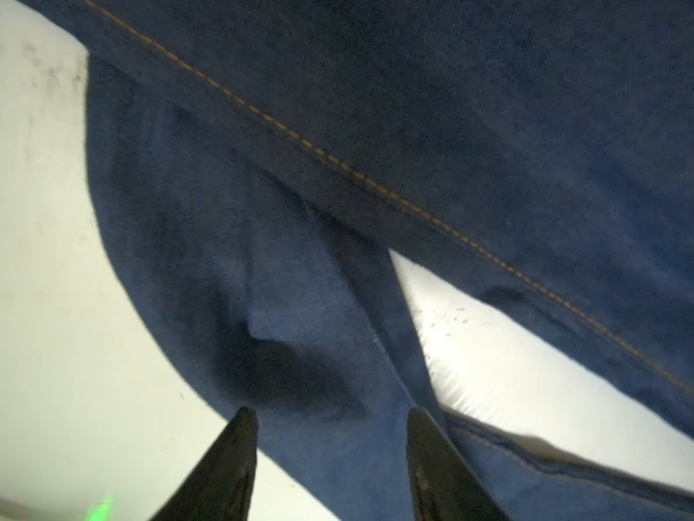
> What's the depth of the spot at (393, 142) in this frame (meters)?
About 0.100 m
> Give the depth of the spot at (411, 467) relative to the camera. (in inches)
About 3.5 in
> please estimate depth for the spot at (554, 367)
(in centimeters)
About 15.0 cm
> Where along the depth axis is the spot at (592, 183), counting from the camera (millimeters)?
About 110 mm
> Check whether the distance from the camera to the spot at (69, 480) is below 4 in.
No
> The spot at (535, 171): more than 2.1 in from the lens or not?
Yes
